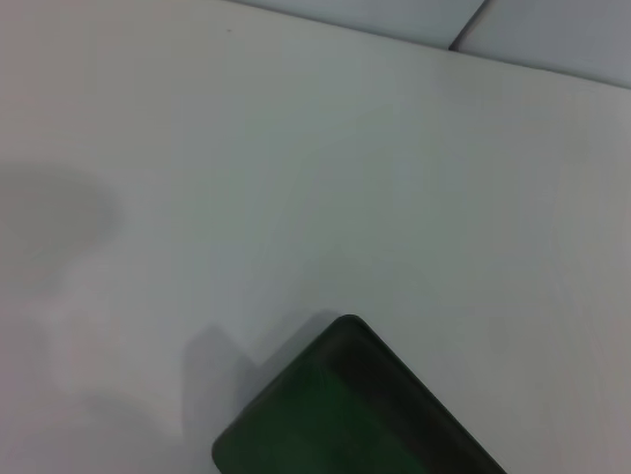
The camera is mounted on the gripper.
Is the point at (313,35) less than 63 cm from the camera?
yes
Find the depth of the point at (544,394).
30.8 cm
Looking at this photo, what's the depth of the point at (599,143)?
37.3 cm
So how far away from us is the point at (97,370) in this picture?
25.7 cm
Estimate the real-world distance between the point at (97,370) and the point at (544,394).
18.6 cm
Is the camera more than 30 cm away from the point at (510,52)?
yes
